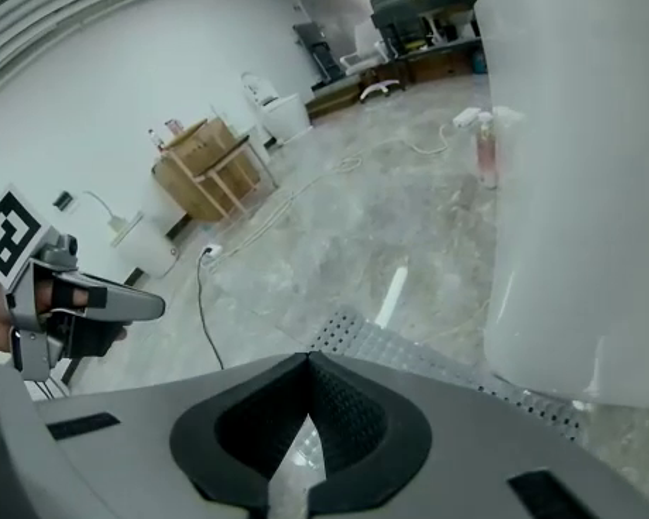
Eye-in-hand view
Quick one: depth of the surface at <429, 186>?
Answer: I'd say 80.0 centimeters.
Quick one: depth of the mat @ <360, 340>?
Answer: I'd say 54.2 centimeters.
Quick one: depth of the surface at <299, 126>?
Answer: I'd say 236.1 centimeters.
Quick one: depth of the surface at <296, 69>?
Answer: I'd say 265.2 centimeters.
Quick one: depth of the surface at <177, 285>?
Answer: I'd say 124.4 centimeters.
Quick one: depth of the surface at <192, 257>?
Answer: I'd say 142.2 centimeters.
